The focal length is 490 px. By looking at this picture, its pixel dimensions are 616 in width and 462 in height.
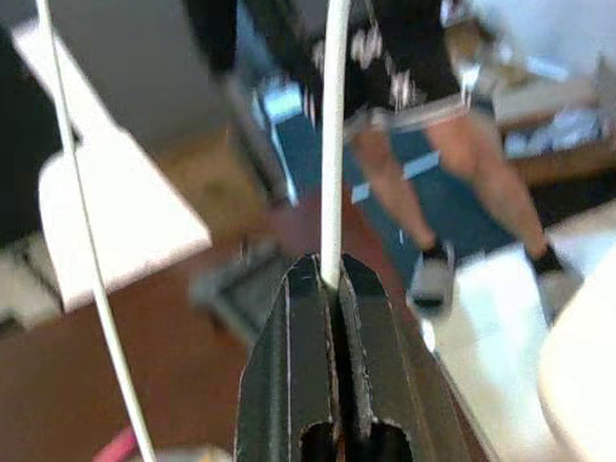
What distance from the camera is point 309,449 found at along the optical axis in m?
0.068

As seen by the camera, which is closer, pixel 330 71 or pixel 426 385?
pixel 426 385

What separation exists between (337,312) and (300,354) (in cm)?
1.9

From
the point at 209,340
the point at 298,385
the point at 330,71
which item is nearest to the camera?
the point at 298,385

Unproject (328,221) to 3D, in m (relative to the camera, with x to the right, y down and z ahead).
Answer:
(0.004, -0.002, 0.099)

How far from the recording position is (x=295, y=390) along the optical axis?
0.231 feet

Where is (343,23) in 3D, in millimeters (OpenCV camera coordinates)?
(7, -41, 95)

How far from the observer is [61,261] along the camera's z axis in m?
1.137

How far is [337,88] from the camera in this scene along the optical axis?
0.096 meters

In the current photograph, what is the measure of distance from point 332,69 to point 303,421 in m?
0.065

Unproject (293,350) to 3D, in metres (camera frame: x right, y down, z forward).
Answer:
(-0.002, 0.018, 0.077)

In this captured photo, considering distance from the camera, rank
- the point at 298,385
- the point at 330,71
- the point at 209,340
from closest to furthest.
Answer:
1. the point at 298,385
2. the point at 330,71
3. the point at 209,340

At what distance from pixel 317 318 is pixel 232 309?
0.365 metres

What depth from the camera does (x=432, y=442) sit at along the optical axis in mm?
67

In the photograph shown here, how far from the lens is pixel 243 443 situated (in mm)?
67

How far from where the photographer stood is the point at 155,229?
1162 mm

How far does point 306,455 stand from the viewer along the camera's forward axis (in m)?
0.068

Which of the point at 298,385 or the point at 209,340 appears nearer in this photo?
the point at 298,385

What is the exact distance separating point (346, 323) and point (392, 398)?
1.8cm

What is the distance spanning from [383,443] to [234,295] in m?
0.392

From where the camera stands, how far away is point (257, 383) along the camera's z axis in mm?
74
